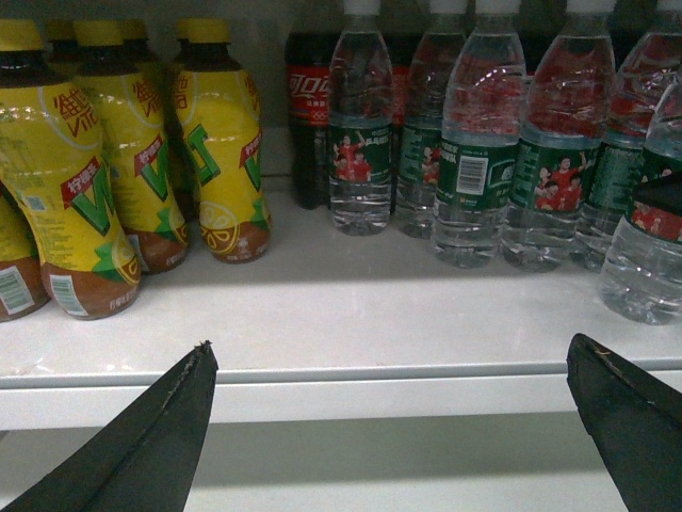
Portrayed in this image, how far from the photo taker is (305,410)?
0.293 meters

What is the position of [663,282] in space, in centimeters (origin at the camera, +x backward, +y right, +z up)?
(-30.8, 22.6, -1.0)

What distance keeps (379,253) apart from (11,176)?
29.7 cm

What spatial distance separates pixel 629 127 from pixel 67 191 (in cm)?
41.1

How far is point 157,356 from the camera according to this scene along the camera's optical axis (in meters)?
0.302

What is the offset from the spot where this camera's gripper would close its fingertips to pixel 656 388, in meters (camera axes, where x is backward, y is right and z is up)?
(0.021, 0.048, 0.000)

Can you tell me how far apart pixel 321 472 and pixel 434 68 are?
0.431 m

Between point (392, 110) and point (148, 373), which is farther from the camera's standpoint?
point (392, 110)

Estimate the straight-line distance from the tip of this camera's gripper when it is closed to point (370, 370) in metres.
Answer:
0.200

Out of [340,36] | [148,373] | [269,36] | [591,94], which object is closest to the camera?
[148,373]

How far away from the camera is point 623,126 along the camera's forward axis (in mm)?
334

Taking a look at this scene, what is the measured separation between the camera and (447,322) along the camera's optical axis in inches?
13.31

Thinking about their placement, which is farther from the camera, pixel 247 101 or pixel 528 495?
pixel 528 495

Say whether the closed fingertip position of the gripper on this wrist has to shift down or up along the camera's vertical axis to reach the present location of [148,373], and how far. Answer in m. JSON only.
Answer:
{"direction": "down", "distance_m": 0.049}

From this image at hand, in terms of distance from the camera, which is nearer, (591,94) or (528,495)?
(591,94)

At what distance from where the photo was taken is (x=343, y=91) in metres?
0.390

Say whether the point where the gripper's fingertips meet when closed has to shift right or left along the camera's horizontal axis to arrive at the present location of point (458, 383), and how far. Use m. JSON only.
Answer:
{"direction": "right", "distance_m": 0.064}

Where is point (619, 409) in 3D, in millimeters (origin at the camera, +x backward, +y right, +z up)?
(-83, 52, -28)

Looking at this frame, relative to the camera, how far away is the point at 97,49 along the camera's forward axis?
30.6cm

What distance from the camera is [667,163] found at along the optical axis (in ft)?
0.921

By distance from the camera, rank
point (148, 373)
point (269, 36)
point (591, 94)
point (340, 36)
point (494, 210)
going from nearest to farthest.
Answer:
point (148, 373) → point (591, 94) → point (494, 210) → point (340, 36) → point (269, 36)

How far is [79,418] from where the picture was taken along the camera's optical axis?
0.945 feet

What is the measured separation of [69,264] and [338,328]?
0.199m

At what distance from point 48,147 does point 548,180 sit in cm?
35.7

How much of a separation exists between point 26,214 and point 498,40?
0.360m

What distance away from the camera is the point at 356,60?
38.0cm

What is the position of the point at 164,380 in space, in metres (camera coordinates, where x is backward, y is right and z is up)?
(-0.083, -0.037, -0.022)
